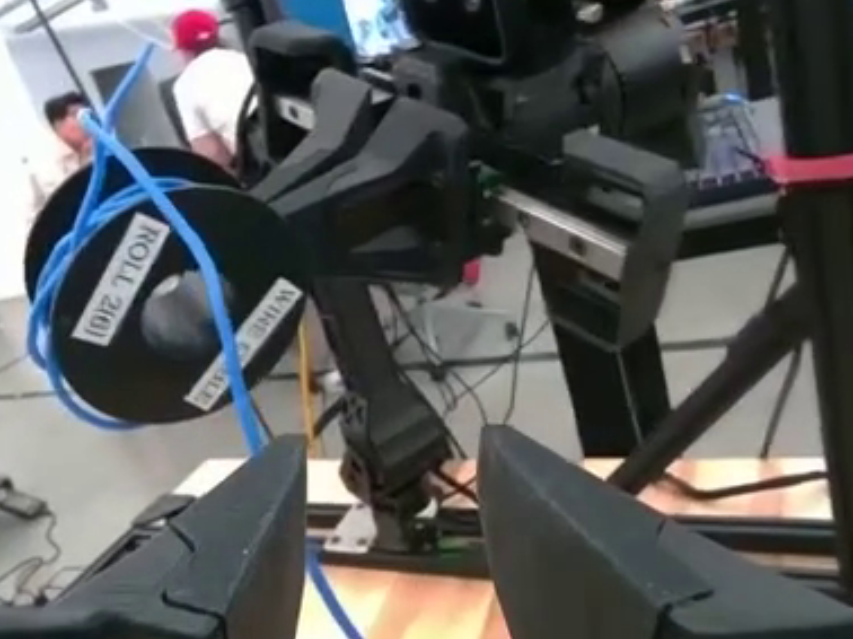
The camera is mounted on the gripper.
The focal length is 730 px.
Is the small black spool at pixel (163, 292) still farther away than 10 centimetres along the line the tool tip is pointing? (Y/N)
N.

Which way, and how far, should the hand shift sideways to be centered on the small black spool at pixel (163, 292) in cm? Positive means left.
5.3

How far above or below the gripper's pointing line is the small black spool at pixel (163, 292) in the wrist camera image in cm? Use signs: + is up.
0.3

